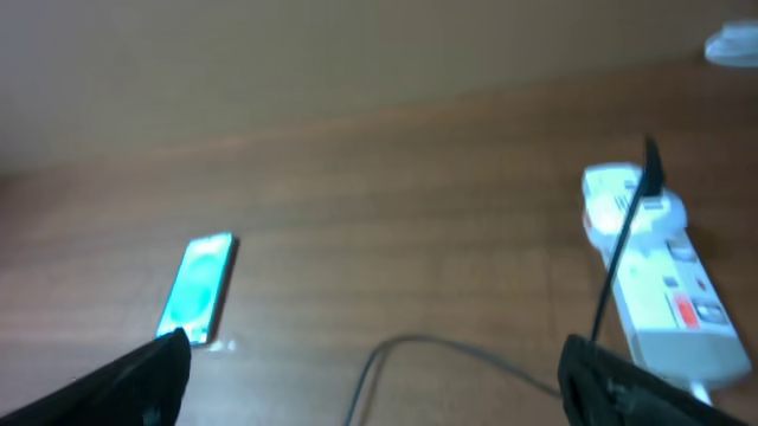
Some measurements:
<question>sideways offset the phone seen at (204, 276) vs gripper
Measure in cm. Reply in plain English.</question>
<answer>Roughly 20 centimetres left.</answer>
<question>How far must I push the gripper forward so the fingertips line up with the phone seen at (204, 276) (cm)? Reply in plain English.</question>
<answer>Estimated 31 centimetres.</answer>
